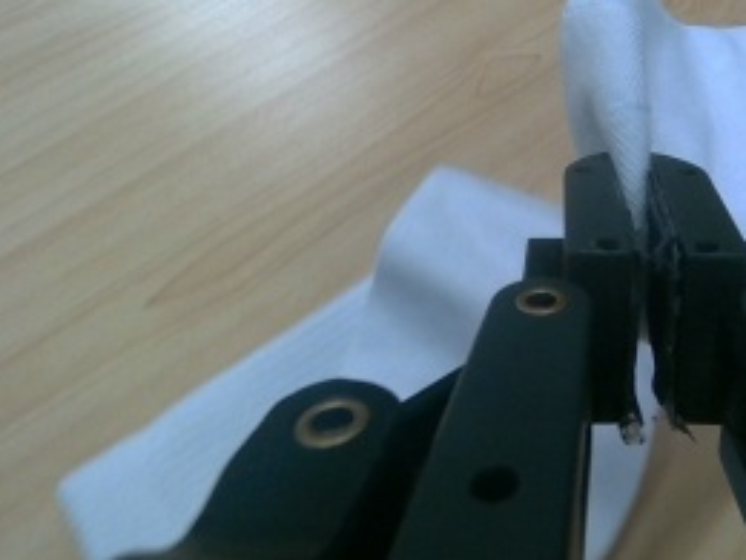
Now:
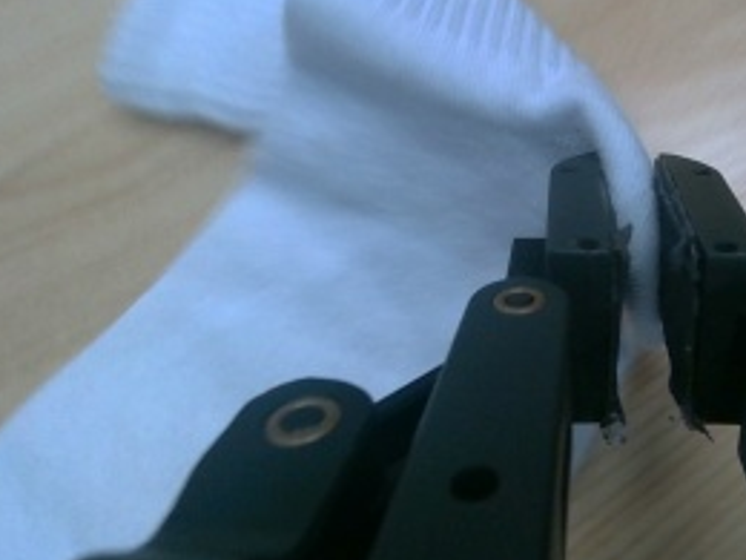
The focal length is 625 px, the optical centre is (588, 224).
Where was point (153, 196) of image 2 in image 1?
[253, 289]
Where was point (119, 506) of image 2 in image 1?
hidden
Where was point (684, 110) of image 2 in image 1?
hidden
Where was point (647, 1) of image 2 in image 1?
[561, 129]
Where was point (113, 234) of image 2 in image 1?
[231, 315]
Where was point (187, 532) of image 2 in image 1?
on the gripper
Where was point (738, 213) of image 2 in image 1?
on the gripper
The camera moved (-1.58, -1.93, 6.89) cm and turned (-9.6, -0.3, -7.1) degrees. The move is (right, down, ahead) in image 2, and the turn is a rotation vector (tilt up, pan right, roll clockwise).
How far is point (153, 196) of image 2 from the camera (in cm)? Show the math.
Match in image 1: (253, 289)
Lens distortion: small
Without the rotation = (253, 289) rotated by (9.6, 0.3, 7.1) degrees = (258, 143)
Parallax in x = 258 - 153 = 105 px
Pixels from centre = 258 - 588 = -330 px
Depth = (focal length * move right - pixels from centre * move ahead) / parallax = (625 * (-1.58) - (-330) * 6.89) / 105 = (-987.5 - (-2273.7)) / 105 = 1286.2 / 105 = 12.2 cm
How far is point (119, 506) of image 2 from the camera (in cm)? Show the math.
Match in image 1: hidden, so can't triangulate
Depth: about 10.1 cm
